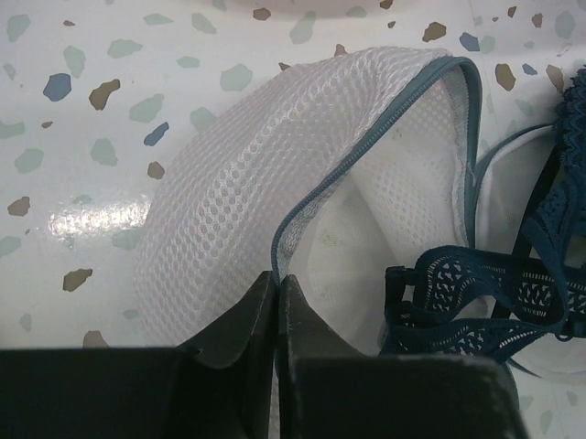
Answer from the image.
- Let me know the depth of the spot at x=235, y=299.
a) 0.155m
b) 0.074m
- a) 0.155m
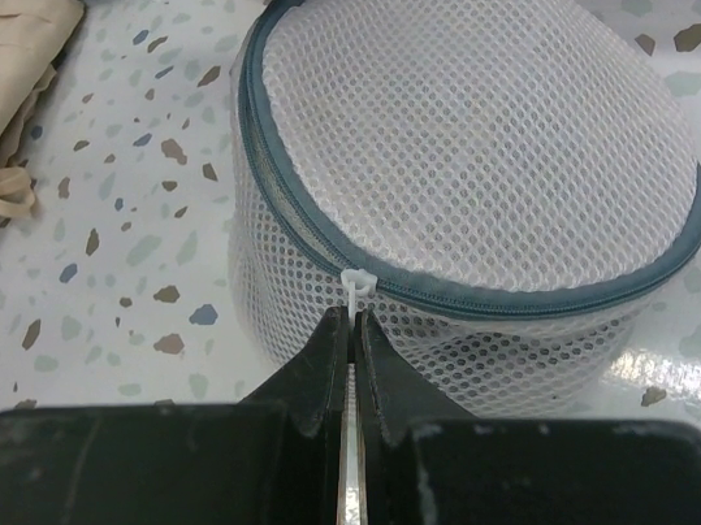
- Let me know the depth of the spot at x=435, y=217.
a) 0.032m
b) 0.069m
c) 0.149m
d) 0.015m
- c) 0.149m
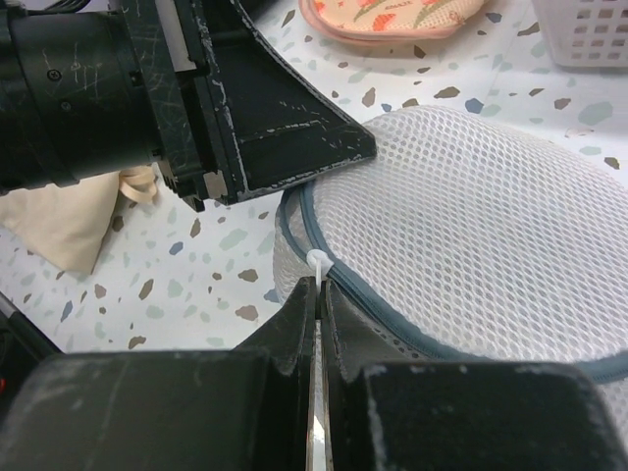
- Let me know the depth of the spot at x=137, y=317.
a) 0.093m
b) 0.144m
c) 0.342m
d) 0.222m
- c) 0.342m
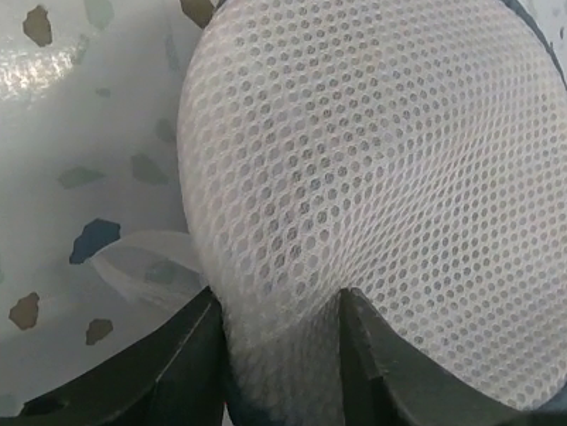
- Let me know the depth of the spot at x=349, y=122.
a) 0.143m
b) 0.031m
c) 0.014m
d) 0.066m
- a) 0.143m
